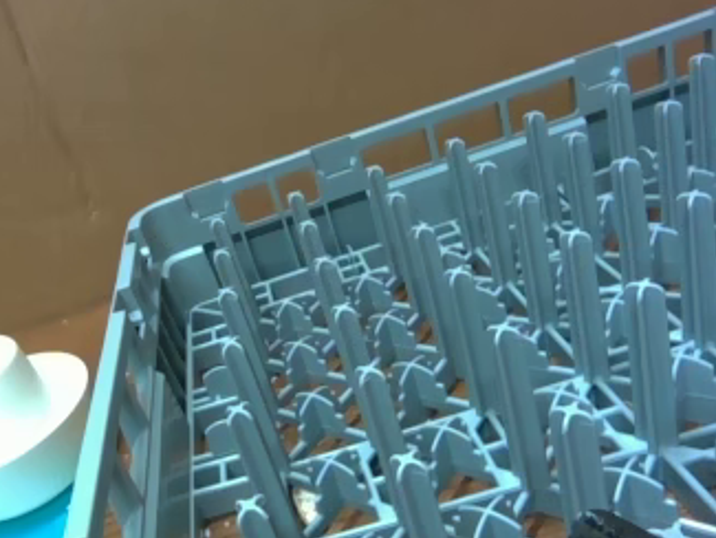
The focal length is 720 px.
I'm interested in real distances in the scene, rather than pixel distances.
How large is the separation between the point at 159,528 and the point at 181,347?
0.179 m

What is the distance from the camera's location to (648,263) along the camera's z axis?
41.6 cm

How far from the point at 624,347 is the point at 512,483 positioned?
0.305 ft

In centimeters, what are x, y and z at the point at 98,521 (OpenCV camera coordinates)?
(-8.8, 8.6, 23.0)

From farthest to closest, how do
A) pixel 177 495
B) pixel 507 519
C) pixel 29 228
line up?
pixel 29 228 → pixel 177 495 → pixel 507 519

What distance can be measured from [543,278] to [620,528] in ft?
1.042

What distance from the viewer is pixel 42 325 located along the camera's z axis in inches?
24.11

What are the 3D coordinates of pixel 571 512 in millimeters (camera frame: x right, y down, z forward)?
(70, 82, 256)

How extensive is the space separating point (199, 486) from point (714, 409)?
0.766ft

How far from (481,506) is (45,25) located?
0.458 m

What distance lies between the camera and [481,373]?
0.353m

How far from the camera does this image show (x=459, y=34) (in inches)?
22.91

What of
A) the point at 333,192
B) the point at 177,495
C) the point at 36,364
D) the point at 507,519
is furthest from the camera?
the point at 333,192

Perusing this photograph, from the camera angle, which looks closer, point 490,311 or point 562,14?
point 490,311

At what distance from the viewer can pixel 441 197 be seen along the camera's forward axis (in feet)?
1.675

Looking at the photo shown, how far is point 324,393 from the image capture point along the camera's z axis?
402mm

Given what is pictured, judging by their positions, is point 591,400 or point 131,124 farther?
point 131,124

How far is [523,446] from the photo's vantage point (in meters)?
0.306

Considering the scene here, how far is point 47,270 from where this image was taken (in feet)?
1.980

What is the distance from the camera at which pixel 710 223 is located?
0.345 meters

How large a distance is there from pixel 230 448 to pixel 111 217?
0.301m

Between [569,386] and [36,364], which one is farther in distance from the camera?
[36,364]

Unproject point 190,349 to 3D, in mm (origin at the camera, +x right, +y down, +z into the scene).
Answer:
(-113, 54, 470)
